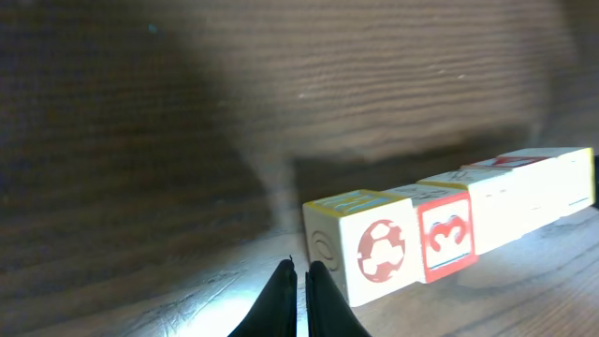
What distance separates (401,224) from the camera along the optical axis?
0.346 ft

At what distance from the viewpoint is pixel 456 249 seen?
11.6 centimetres

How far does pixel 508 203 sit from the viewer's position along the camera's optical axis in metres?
0.13

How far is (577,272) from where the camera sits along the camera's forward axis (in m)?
0.21

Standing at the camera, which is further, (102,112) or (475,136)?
(475,136)

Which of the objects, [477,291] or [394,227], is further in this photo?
[477,291]

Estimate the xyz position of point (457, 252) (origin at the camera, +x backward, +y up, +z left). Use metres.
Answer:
(-0.116, -0.032, -0.060)

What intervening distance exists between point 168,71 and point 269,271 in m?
0.08

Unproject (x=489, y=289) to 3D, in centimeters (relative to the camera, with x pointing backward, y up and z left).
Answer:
(-17.4, -7.0, -10.9)

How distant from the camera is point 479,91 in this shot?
0.541 ft

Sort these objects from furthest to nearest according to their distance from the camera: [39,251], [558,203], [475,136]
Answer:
1. [475,136]
2. [558,203]
3. [39,251]

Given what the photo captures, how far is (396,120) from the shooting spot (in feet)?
0.46

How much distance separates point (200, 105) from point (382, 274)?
8.5 cm

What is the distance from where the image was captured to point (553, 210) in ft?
0.47

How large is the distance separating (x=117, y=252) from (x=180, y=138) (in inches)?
1.63

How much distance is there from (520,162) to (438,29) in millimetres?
76

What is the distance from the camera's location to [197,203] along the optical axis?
10.5cm

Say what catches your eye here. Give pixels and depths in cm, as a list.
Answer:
- ball block [383,253]: 10.3 cm
